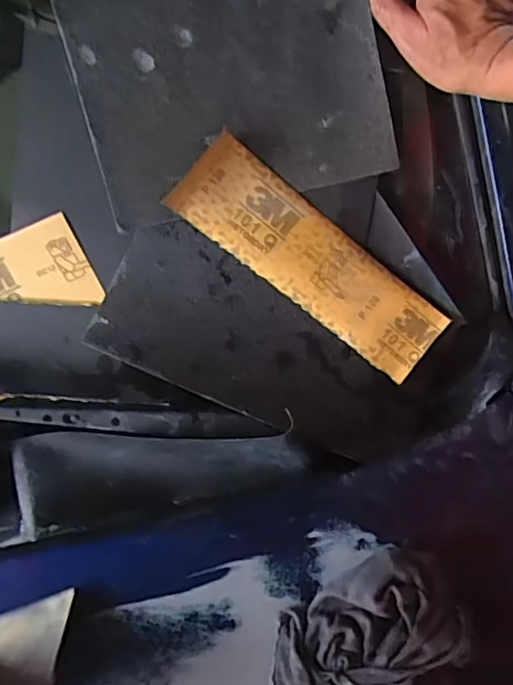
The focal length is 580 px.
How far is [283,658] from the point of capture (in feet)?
1.396

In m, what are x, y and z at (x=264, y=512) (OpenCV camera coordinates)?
(0.008, 0.135, 0.467)

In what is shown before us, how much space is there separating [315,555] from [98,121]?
1.238 feet

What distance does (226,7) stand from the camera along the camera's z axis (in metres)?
0.456

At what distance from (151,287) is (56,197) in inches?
3.97

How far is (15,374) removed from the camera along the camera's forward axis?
50.3 cm

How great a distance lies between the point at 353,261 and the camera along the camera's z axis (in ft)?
1.574

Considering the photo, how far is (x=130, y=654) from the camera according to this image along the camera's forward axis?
45.3cm

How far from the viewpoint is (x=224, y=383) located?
0.489m

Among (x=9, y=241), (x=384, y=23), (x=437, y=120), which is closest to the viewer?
(x=384, y=23)

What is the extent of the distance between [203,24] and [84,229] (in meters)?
0.184

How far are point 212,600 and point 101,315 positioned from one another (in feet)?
0.782

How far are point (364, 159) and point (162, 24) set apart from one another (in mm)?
185

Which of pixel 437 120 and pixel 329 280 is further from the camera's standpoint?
pixel 437 120

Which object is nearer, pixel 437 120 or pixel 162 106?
pixel 162 106

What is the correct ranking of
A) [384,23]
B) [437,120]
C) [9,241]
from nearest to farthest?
[384,23] < [9,241] < [437,120]

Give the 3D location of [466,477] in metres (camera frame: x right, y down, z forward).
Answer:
(0.172, 0.110, 0.457)

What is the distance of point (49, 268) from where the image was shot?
0.497m

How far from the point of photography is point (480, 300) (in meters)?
0.507

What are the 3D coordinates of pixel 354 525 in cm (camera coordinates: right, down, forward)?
(7.8, 14.4, 45.5)

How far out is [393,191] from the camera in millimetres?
479

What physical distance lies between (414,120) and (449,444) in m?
0.267

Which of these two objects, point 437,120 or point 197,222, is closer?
point 197,222
